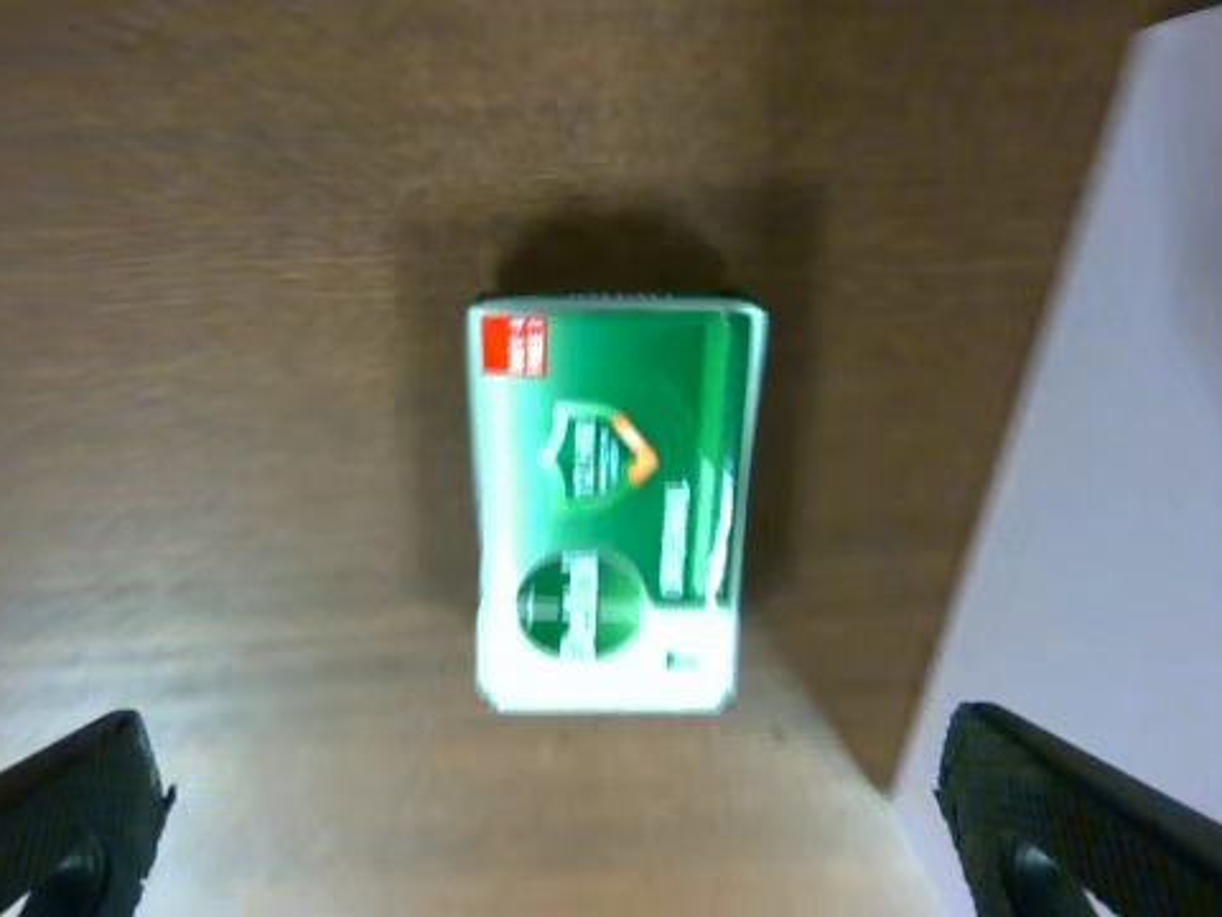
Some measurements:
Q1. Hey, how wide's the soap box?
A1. 2.1 in.

